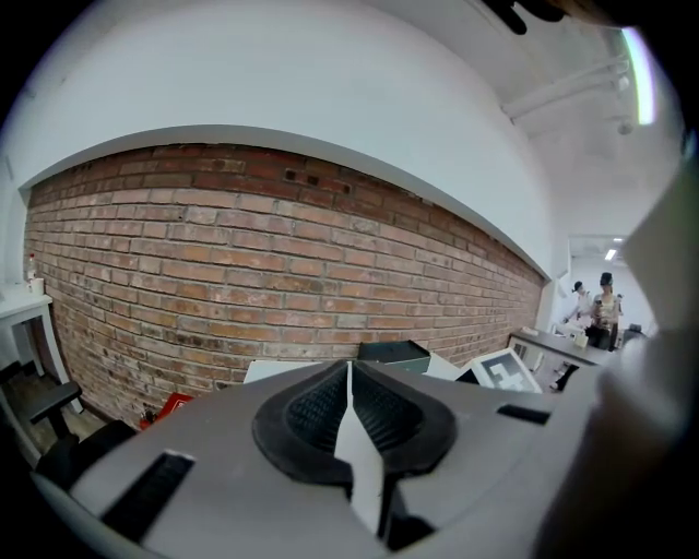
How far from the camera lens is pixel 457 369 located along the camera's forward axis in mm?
594

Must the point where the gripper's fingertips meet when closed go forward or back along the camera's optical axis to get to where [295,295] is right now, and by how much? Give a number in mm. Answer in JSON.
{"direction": "forward", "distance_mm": 414}

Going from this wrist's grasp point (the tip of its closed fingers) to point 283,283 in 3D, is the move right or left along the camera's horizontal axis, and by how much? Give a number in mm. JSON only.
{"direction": "left", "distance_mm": 220}

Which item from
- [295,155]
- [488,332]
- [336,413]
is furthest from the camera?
[488,332]

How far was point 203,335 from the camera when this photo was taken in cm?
43.2

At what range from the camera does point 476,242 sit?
2.649ft

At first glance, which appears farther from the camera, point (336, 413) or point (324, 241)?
point (324, 241)

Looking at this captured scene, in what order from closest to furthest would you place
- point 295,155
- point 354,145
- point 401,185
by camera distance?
1. point 354,145
2. point 295,155
3. point 401,185

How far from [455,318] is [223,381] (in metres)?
1.113

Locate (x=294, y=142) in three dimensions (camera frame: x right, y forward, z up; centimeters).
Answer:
(-15.6, 37.5, 38.9)

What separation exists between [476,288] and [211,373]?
1357mm

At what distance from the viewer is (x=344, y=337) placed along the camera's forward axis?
59.6cm

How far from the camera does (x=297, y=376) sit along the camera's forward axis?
0.265 ft

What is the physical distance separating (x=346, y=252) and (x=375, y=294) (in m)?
0.190

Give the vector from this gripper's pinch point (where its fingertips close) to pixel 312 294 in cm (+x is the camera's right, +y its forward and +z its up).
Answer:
(-13.0, 43.2, 0.4)

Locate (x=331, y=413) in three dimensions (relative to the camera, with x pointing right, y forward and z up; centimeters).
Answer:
(-1.1, 8.3, -8.0)

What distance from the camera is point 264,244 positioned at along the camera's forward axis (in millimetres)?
477

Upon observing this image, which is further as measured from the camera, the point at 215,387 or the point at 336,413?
the point at 215,387

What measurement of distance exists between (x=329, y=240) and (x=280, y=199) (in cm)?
21.1

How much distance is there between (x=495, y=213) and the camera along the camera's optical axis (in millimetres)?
651

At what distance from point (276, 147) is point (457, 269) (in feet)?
3.036

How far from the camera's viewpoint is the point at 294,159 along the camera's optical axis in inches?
18.52

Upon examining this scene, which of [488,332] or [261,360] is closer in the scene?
[261,360]

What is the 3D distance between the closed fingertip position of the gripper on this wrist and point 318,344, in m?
0.505

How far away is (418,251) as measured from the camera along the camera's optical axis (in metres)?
0.668

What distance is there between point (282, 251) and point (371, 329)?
43.4cm

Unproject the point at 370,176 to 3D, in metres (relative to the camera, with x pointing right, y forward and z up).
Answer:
(0.080, 0.563, 0.392)
